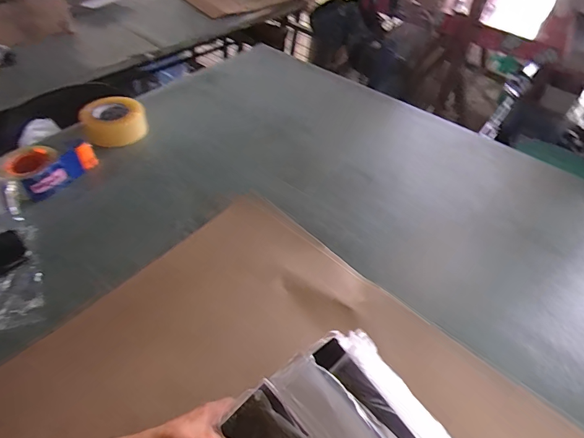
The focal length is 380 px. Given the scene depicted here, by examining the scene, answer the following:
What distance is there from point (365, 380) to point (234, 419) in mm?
149

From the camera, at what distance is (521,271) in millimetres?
1198

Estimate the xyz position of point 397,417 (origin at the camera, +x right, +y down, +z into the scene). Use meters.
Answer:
(0.111, 0.208, 0.402)

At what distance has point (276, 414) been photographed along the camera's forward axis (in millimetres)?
407

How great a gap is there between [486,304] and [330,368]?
99.2cm

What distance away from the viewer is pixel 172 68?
80.32 inches

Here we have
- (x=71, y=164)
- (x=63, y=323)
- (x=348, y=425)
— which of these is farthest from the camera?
(x=71, y=164)

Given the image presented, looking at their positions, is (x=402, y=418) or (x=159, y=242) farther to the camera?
(x=159, y=242)

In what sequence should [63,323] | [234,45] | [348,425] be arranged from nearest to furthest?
[348,425] → [63,323] → [234,45]

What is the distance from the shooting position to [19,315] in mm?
602

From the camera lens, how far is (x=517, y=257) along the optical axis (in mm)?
1204

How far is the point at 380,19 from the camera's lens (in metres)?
2.008

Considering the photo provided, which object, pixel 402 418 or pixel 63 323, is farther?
pixel 63 323

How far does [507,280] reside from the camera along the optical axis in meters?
1.213

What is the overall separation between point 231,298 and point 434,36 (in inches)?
67.76

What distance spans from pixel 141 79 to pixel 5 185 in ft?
4.284

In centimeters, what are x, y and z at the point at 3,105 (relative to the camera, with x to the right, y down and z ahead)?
(-103.6, -40.8, 137.7)

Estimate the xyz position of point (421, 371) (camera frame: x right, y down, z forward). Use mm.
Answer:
(188, 221, 555)

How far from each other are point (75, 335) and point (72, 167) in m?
0.396

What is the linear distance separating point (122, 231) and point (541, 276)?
119.4 cm

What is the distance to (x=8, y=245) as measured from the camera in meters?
0.735

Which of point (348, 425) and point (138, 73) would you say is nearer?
point (348, 425)

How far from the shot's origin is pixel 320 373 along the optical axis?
1.383ft
